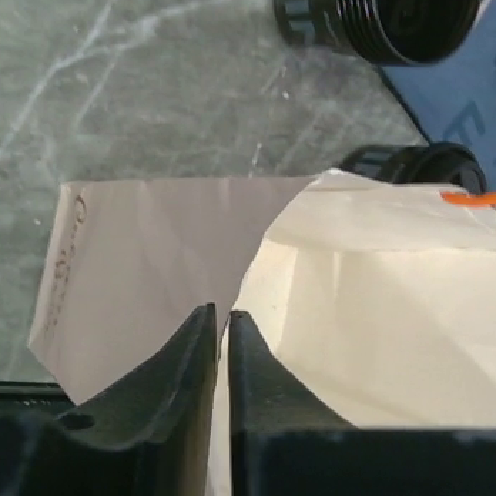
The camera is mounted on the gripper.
- axial distance tip to the lidless black cup at (x=404, y=7): 28.9 centimeters
- lateral correction for the lidless black cup at (x=404, y=7): Right
